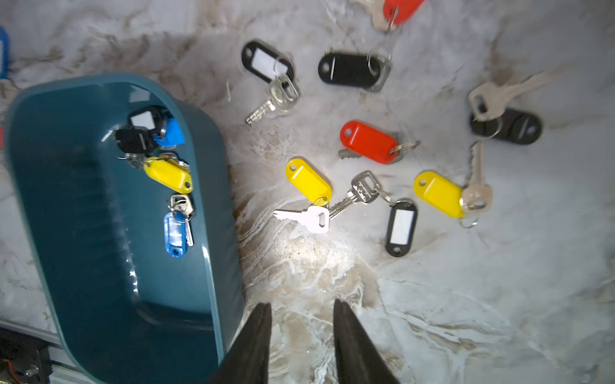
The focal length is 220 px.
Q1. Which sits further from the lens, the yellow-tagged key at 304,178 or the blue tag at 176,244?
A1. The blue tag

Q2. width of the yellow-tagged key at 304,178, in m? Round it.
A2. About 0.02 m

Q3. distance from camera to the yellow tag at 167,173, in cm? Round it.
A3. About 21 cm

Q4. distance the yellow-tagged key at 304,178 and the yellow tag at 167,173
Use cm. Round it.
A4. About 13 cm

